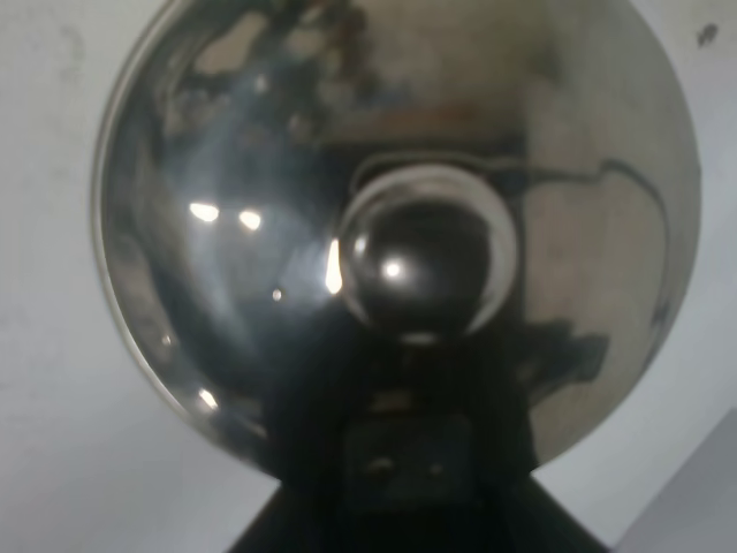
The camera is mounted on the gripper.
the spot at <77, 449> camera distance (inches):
11.6
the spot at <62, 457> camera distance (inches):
11.6
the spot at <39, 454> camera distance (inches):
11.3
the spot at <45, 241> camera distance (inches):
8.7
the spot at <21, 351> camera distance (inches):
9.7
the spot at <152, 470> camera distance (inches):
12.8
